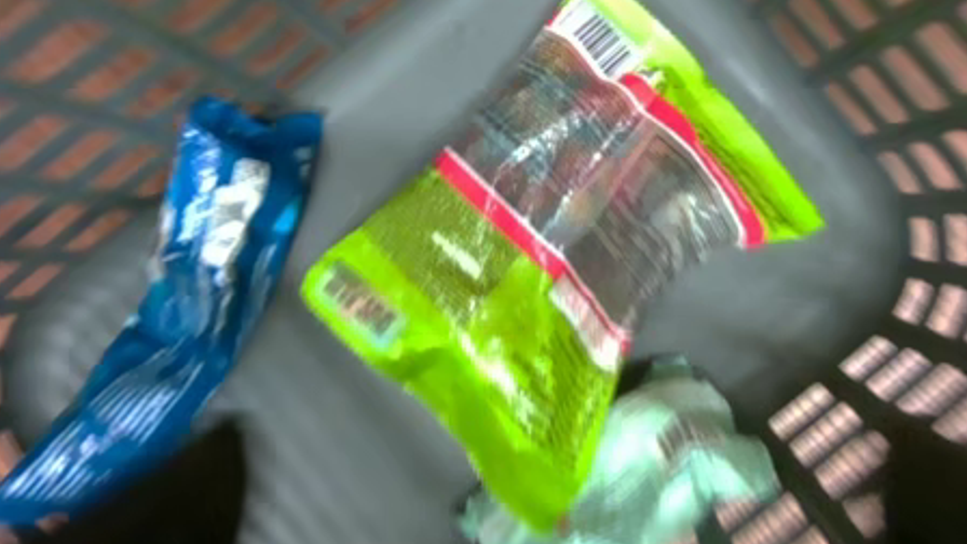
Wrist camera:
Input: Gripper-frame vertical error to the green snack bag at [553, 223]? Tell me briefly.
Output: It's 2.2 inches down in the gripper's frame.
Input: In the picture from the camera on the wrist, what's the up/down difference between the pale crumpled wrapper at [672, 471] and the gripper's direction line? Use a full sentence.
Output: The up/down move of the end effector in its own frame that lines it up with the pale crumpled wrapper at [672, 471] is 4.8 inches down.
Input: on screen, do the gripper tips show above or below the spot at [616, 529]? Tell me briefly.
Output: The gripper tips appear above the spot at [616, 529] in the image.
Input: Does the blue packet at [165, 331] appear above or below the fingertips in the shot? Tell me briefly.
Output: In the shot, the blue packet at [165, 331] is above the fingertips.
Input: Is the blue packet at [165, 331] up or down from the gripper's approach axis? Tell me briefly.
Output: The gripper should go down.
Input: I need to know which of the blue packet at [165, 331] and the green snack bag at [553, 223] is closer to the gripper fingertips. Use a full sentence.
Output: In the comparison of the blue packet at [165, 331] and the green snack bag at [553, 223], the gripper's nearest is the green snack bag.
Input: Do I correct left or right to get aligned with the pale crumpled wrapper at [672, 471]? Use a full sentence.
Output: The pale crumpled wrapper at [672, 471] lies to the gripper's right.
